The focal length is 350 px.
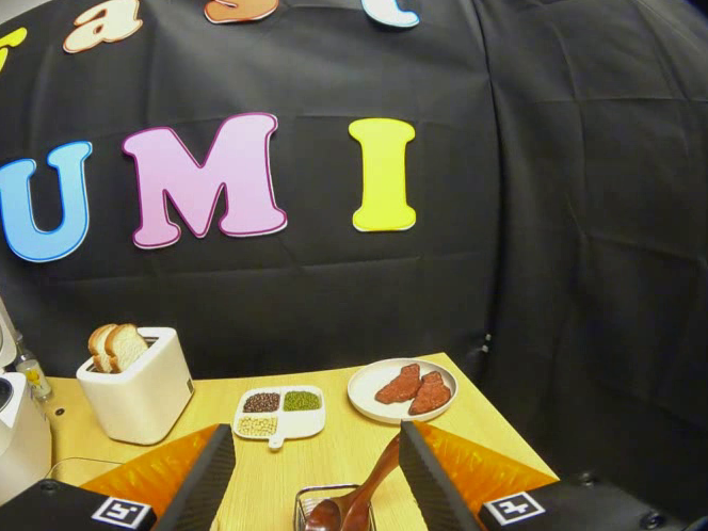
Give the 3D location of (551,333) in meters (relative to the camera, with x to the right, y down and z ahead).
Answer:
(0.529, 0.194, 0.778)

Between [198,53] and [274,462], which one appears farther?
[198,53]

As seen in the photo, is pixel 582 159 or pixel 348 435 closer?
pixel 348 435

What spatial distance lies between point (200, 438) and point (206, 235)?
65.8cm

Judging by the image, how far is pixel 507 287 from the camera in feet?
3.029

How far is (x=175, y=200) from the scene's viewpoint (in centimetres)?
65.9

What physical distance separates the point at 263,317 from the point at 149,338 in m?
0.284

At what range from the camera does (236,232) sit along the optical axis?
0.715 metres

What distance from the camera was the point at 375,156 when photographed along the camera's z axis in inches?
31.30

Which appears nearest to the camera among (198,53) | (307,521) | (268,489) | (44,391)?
(307,521)

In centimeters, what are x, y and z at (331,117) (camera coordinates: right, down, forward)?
(-4.6, -40.2, 74.8)

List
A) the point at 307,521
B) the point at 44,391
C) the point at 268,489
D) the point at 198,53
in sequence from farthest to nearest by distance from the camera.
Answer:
1. the point at 198,53
2. the point at 44,391
3. the point at 268,489
4. the point at 307,521

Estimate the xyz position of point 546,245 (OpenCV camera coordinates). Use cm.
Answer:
(50.9, -6.2, 79.6)

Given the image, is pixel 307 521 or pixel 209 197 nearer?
pixel 307 521

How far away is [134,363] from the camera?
43.0cm

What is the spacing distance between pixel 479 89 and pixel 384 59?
1.037 feet

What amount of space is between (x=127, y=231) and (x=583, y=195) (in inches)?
42.11

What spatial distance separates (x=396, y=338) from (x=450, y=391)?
34.4 cm

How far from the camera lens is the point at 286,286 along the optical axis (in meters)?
0.770

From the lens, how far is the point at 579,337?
27.48 inches

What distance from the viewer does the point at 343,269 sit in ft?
2.655

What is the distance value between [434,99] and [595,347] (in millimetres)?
835

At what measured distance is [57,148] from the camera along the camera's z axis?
526 mm
